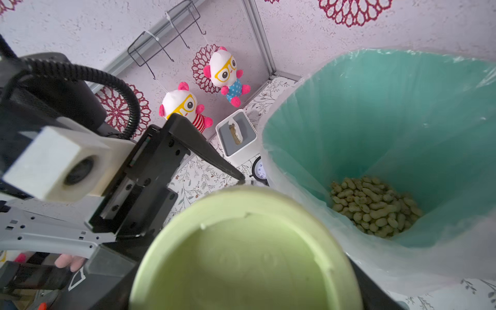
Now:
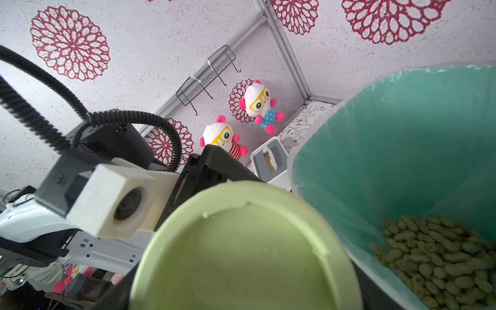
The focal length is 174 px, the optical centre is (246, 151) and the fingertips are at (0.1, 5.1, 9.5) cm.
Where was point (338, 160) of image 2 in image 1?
[301, 129]
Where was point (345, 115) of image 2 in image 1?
[310, 87]
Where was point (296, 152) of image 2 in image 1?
[266, 120]
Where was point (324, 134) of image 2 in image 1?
[292, 104]
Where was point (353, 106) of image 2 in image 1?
[318, 79]
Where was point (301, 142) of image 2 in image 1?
[269, 112]
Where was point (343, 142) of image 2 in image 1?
[306, 113]
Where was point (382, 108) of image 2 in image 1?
[340, 84]
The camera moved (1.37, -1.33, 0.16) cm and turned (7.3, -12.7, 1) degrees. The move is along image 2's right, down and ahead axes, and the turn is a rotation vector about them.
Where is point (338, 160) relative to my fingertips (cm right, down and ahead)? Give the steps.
Same point in image 1: (301, 129)
Lens distortion: small, but non-square pixels can throw off triangulation
Depth by eye ≈ 26.6 cm
Right of the camera ≈ 14.2 cm
Down from the camera ≈ 1.3 cm
From the fingertips = (right, down, depth) - fingertips = (14.2, 1.3, 26.6) - (0.1, 5.1, 9.5) = (14.1, -3.8, 17.1) cm
Would closing now pinch that exact spot? no
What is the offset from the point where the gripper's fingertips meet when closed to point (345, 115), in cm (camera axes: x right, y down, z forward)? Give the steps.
Same point in image 1: (310, 87)
Lens distortion: small, but non-square pixels can throw off triangulation
Depth by eye ≈ 24.7 cm
Right of the camera ≈ 14.1 cm
Down from the camera ≈ -4.8 cm
From the fingertips = (right, down, depth) - fingertips = (14.1, -4.8, 24.7) - (0.1, 5.1, 9.5) = (14.0, -9.9, 15.2) cm
Would closing now pinch that exact spot? no
